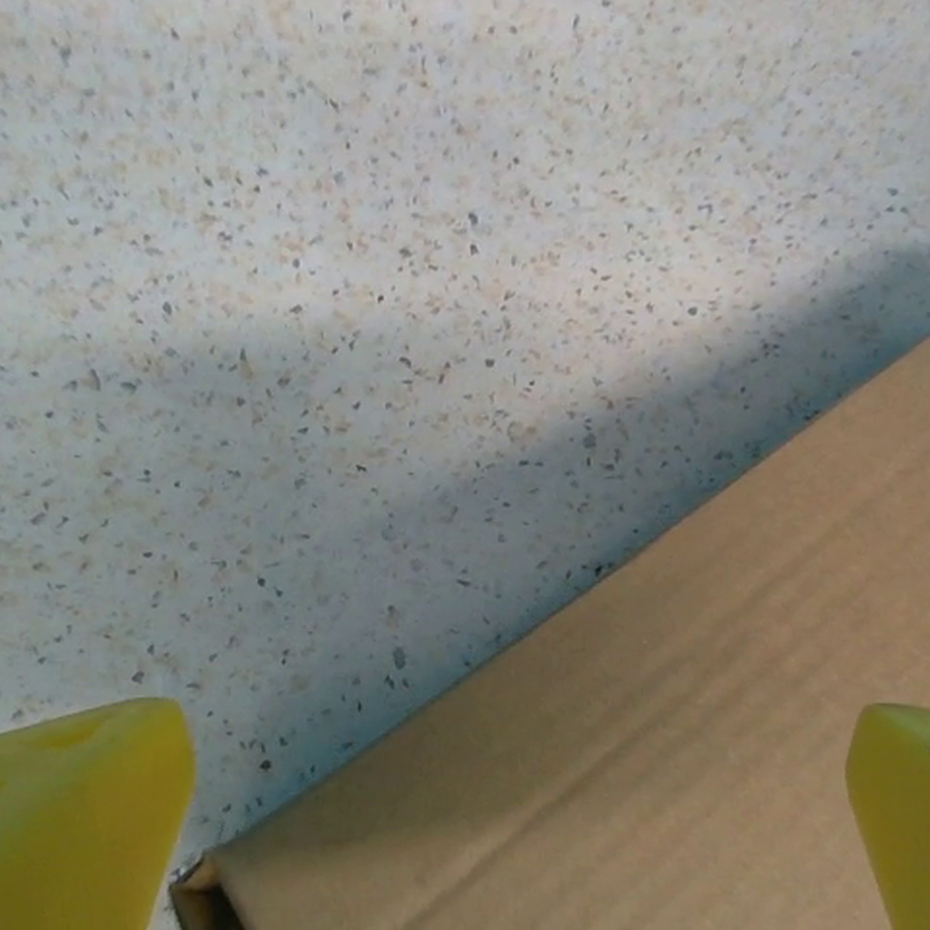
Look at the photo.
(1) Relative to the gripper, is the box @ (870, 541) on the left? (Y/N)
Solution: N
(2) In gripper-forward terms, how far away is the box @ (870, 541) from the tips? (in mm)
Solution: 91 mm from the fingertips.
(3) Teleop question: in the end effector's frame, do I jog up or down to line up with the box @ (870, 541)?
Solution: You'd move down.
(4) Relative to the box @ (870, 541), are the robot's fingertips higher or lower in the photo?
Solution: The robot's fingertips are lower in the photo.
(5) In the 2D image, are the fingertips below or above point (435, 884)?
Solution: The fingertips appear above point (435, 884) in the 2D image.
